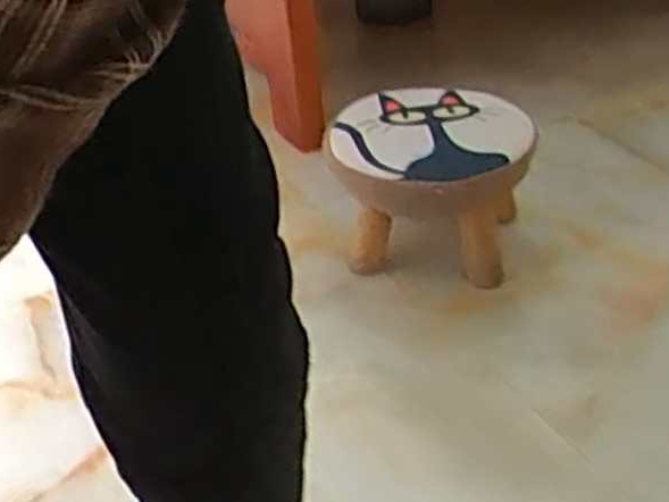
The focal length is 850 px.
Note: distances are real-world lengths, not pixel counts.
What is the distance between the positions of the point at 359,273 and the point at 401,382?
0.205 metres

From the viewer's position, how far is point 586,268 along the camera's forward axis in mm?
1122

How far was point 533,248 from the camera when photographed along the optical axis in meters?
1.140

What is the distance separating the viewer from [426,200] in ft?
3.266

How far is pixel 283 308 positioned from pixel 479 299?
70.6 centimetres

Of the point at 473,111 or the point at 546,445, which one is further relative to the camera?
the point at 473,111

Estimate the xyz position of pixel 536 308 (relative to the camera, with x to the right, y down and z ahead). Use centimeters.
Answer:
(27.6, 7.8, 116.3)

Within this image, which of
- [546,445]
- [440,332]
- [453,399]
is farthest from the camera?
[440,332]

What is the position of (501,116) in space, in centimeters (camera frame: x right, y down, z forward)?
(21.1, -17.0, 107.8)

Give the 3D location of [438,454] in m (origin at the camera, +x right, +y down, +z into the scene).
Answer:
(0.112, 0.218, 0.912)

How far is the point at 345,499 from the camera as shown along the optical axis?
879 millimetres

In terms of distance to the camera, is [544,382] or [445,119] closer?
[544,382]

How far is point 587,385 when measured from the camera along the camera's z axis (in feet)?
3.194

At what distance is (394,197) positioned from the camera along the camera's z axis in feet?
3.405

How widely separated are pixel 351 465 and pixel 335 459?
0.059ft

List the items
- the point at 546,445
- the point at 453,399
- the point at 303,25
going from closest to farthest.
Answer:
the point at 546,445 → the point at 453,399 → the point at 303,25

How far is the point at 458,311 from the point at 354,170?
225 millimetres

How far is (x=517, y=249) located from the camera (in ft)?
3.843

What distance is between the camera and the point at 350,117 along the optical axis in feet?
3.764

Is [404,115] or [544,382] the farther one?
[404,115]

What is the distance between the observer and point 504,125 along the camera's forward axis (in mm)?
1063

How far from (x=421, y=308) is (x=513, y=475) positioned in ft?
0.957

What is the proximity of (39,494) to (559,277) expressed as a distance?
0.672 metres
